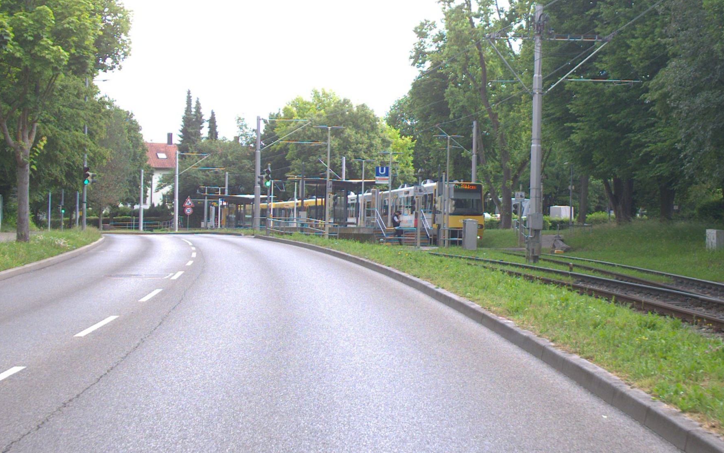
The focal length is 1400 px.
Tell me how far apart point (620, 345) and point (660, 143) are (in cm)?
4208

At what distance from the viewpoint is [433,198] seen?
6265 centimetres

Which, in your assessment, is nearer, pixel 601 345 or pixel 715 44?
pixel 601 345

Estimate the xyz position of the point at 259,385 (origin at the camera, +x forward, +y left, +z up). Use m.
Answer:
(11.61, 0.84, -1.30)

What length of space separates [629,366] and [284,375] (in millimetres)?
2949

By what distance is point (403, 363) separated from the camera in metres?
13.1

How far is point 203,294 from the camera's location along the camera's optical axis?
2320 cm

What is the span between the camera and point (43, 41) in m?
34.5

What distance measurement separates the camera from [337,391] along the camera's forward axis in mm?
11212

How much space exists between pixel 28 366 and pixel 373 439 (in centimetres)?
510

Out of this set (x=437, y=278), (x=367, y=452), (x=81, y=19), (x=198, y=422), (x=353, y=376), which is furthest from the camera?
(x=81, y=19)

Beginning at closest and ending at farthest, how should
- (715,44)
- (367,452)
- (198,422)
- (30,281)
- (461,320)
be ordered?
(367,452)
(198,422)
(461,320)
(30,281)
(715,44)

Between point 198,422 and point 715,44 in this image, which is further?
point 715,44

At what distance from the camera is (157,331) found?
53.9ft

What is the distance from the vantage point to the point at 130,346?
585 inches

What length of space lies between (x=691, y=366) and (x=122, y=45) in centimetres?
3102

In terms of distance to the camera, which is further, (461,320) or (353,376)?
(461,320)

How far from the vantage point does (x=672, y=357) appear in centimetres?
1180

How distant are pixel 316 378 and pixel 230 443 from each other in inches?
128

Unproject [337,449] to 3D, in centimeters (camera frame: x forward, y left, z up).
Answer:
(854, 15, -135)

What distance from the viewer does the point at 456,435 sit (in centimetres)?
910

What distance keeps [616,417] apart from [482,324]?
7.36 meters

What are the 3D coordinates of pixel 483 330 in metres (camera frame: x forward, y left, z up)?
(16.37, -1.42, -1.20)
